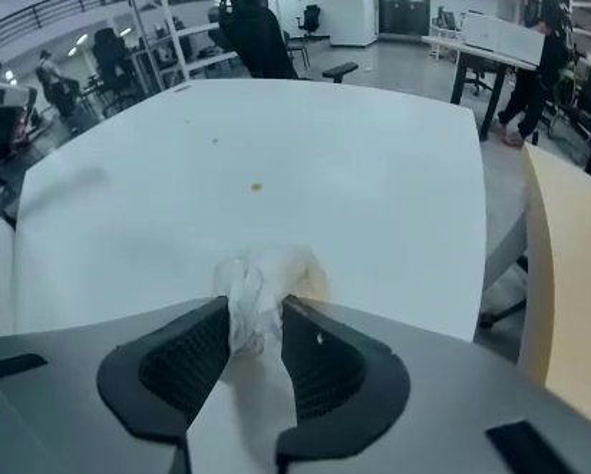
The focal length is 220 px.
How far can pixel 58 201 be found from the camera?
201 mm

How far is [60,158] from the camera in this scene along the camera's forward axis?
0.960ft

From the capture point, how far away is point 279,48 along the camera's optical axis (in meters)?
0.721

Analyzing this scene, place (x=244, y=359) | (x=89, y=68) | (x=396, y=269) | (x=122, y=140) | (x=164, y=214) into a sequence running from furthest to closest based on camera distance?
1. (x=89, y=68)
2. (x=122, y=140)
3. (x=164, y=214)
4. (x=396, y=269)
5. (x=244, y=359)

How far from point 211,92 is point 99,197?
0.379 meters

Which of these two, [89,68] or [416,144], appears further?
[89,68]

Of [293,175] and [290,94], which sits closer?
[293,175]

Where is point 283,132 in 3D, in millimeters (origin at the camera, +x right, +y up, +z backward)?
(-12, 133, -258)

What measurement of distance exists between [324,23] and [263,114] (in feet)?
20.781

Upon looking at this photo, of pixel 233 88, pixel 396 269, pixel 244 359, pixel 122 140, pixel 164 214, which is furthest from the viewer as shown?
pixel 233 88

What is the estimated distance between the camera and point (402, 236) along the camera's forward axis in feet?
0.517

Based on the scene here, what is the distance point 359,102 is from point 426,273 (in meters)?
0.289

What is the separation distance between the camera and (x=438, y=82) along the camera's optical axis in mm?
2588

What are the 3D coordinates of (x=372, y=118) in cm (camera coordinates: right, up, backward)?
(11.2, 15.7, -27.0)

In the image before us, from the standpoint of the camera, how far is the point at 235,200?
0.616 feet

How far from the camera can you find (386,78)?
2766 mm

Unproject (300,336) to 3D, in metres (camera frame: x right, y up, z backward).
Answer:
(0.003, -0.044, -0.096)

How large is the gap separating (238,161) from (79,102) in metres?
4.534

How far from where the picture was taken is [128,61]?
1.819 m

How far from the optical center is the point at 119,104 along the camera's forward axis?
2156mm

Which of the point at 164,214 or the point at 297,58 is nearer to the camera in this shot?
the point at 164,214

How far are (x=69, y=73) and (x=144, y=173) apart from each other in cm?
494.8

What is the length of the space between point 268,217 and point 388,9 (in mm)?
7046
